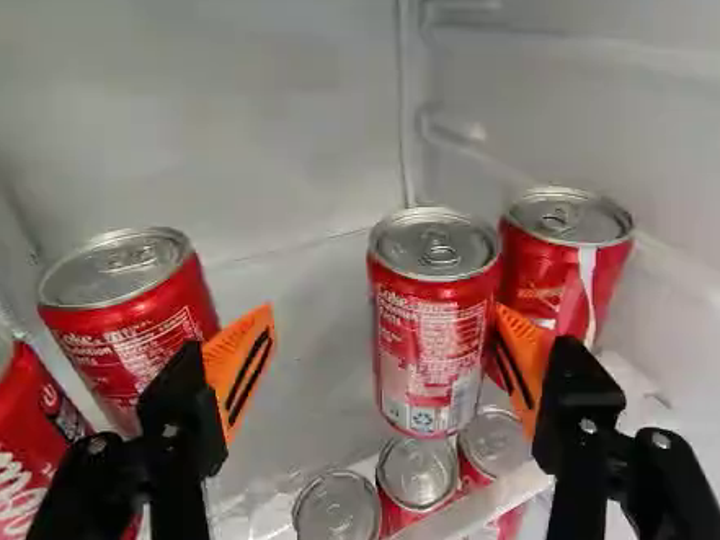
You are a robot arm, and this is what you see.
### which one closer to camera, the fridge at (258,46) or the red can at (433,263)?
The red can.

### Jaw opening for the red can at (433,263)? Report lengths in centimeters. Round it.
Approximately 5 centimeters.

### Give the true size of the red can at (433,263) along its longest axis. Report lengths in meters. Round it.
Approximately 0.11 meters.

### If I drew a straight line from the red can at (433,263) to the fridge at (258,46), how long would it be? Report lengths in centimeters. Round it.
Approximately 24 centimeters.

